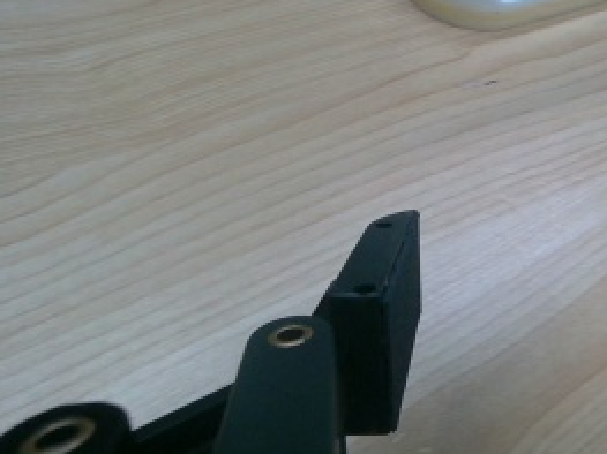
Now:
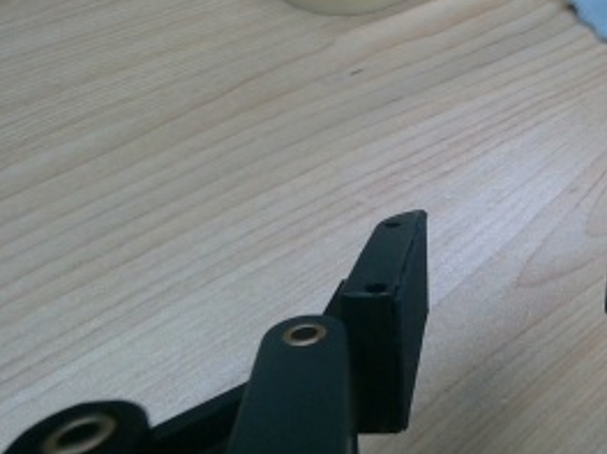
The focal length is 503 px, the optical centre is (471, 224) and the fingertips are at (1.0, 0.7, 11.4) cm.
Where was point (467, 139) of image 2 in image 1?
[596, 153]
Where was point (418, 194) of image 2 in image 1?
[554, 199]
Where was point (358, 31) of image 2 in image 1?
[491, 45]
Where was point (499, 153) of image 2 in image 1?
out of view
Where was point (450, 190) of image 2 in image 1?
[583, 198]
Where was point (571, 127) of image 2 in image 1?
out of view
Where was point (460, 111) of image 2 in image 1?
[587, 128]
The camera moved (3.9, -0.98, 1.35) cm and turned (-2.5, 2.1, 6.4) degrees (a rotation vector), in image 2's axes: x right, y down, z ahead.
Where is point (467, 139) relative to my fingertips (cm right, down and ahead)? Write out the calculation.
In image 1: (596, 153)
Lens distortion: small
Without the rotation = (596, 153) rotated by (2.5, -2.1, -6.4) degrees = (568, 119)
Parallax in x = 568 - 467 = 101 px
Pixels from centre = 568 - 471 = 97 px
Depth = (focal length * move right - pixels from centre * move ahead) / parallax = (503 * 3.9 - 97 * 1.35) / 101 = (1961.7 - 130.95) / 101 = 1830.75 / 101 = 18.1 cm
Right of the camera = (x - centre x) * depth / focal length = (467 - 471) * 18.1 / 503 = -0.1 cm
Down from the camera = (y - centre y) * depth / focal length = (139 - 224) * 18.1 / 503 = -3.1 cm
From the fingertips = (right, down, depth) - fingertips = (-0.1, -3.1, 18.1) - (1.0, 0.7, 11.4) = (-1.1, -3.8, 6.7) cm
Between the fingers? no
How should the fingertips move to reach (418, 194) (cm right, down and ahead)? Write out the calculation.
In image 1: (554, 199)
Lens distortion: small
Without the rotation = (554, 199) rotated by (2.5, -2.1, -6.4) degrees = (531, 169)
Parallax in x = 531 - 418 = 113 px
Pixels from centre = 531 - 471 = 60 px
Depth = (focal length * move right - pixels from centre * move ahead) / parallax = (503 * 3.9 - 60 * 1.35) / 113 = (1961.7 - 81) / 113 = 1880.7 / 113 = 16.6 cm
Right of the camera = (x - centre x) * depth / focal length = (418 - 471) * 16.6 / 503 = -1.7 cm
Down from the camera = (y - centre y) * depth / focal length = (194 - 224) * 16.6 / 503 = -1.0 cm
From the fingertips = (right, down, depth) - fingertips = (-1.7, -1.0, 16.6) - (1.0, 0.7, 11.4) = (-2.7, -1.7, 5.2) cm
Between the fingers? no
